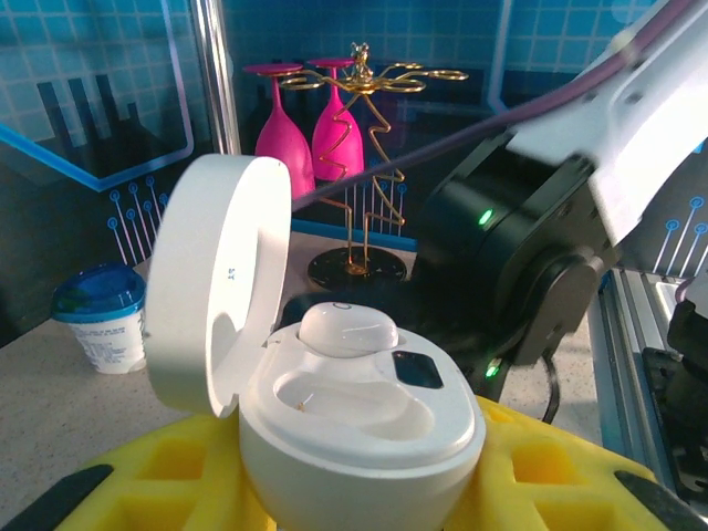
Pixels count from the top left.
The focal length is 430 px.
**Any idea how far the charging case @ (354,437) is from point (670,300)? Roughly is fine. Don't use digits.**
seventy-four centimetres

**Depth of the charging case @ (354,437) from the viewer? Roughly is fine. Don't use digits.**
five centimetres

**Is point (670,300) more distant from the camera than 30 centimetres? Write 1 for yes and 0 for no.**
1

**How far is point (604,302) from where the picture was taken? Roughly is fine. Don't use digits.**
sixty-six centimetres

